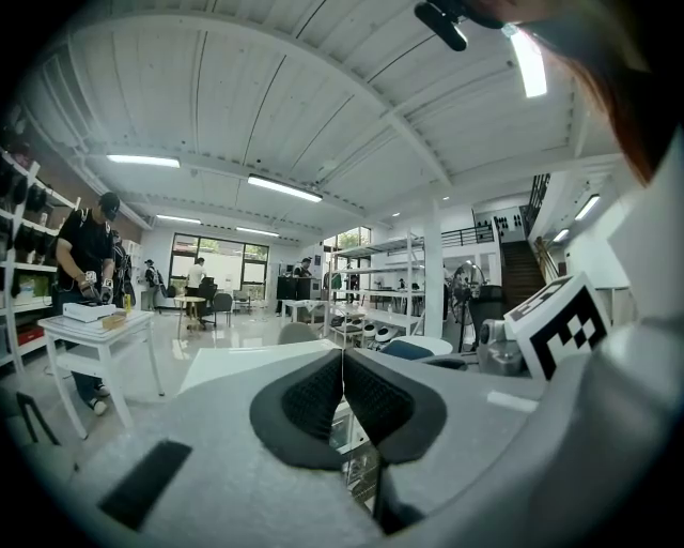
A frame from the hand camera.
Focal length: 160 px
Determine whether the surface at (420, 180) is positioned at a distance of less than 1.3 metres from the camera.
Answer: no
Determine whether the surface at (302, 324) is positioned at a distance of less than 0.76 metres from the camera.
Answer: no
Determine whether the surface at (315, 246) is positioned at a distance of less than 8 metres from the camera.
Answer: yes
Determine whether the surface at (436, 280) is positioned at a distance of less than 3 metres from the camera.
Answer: yes
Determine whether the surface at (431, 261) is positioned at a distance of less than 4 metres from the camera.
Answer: yes
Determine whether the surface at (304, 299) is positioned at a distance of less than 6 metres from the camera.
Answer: yes
